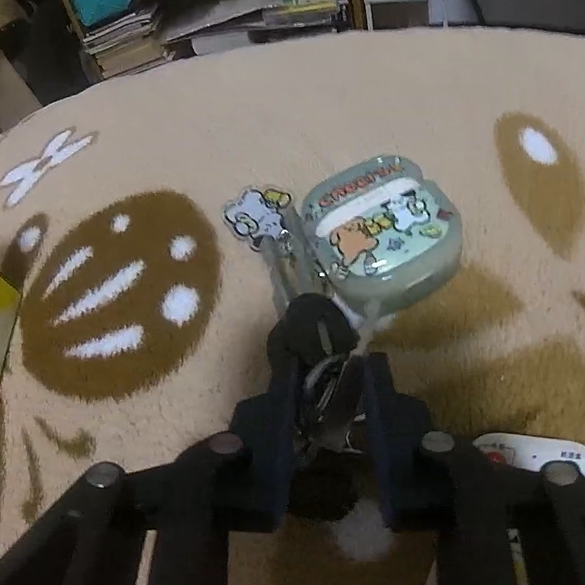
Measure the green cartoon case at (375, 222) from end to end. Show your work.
Actual size ≈ 5.9 cm
Edges: (340, 172), (427, 295)
Size in the image = √((427 - 340)² + (295 - 172)²) = 151 px
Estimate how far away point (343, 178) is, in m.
0.16
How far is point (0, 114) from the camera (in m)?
0.75
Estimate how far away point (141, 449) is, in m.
0.13
